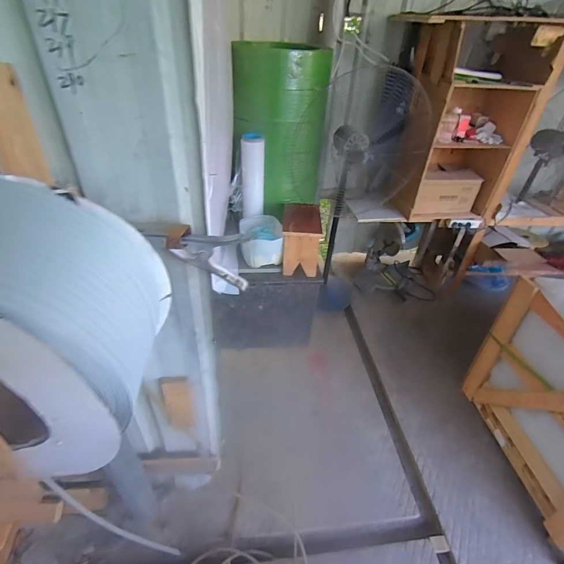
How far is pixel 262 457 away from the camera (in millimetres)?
1393

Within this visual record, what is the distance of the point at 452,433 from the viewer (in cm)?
160.8

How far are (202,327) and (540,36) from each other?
2222 millimetres

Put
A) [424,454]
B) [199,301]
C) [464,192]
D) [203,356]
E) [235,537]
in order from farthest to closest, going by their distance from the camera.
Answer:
[464,192]
[424,454]
[235,537]
[203,356]
[199,301]

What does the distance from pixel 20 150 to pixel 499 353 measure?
1.889m

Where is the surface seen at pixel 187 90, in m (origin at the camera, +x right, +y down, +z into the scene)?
(-0.143, -0.291, 0.505)

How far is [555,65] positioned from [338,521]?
8.251ft

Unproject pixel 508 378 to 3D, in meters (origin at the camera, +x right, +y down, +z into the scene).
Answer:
(1.053, 0.449, 1.547)

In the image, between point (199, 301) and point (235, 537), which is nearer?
point (199, 301)

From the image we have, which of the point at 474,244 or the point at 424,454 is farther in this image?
the point at 474,244

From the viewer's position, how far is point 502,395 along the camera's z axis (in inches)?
61.70

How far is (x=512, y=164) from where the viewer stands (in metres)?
2.197

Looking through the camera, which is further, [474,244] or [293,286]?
[474,244]

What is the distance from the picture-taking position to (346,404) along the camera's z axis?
1701 millimetres

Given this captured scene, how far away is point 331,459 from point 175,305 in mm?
1110

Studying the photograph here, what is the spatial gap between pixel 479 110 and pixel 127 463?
2.659 meters

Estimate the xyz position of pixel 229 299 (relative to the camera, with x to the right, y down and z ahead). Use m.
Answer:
(-0.259, 0.084, 1.651)

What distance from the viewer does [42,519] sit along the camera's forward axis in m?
1.301

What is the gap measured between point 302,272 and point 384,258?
4.365 ft

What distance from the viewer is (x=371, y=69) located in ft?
6.802

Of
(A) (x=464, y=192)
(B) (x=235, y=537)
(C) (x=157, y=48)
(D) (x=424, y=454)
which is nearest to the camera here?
(C) (x=157, y=48)

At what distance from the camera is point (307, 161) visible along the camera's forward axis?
1.765 meters

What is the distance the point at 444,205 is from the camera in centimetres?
218.6
